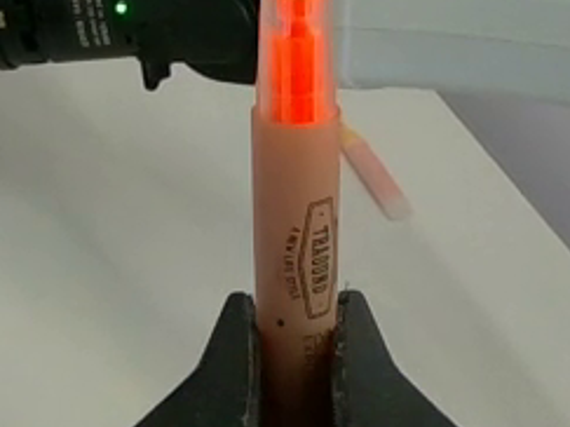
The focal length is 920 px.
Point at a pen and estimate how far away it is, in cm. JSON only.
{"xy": [299, 125], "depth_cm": 10.6}
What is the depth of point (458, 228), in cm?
75.6
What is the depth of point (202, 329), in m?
0.519
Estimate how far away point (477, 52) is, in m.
0.351
